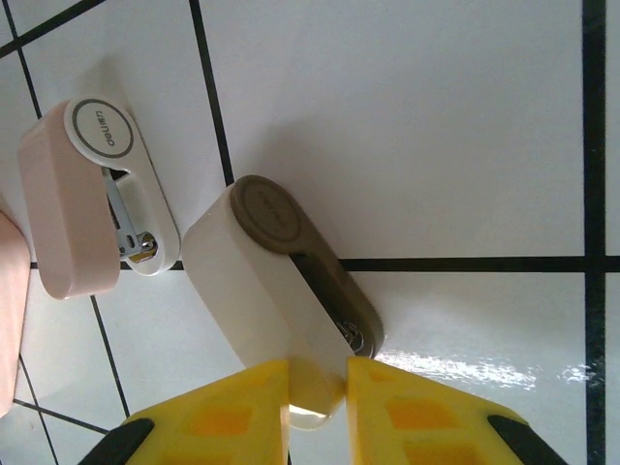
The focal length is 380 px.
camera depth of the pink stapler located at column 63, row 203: 0.115 m
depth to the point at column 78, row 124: 0.123 m
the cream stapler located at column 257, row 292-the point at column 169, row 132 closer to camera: The cream stapler located at column 257, row 292
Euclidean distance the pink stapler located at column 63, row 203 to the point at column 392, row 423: 0.111 m
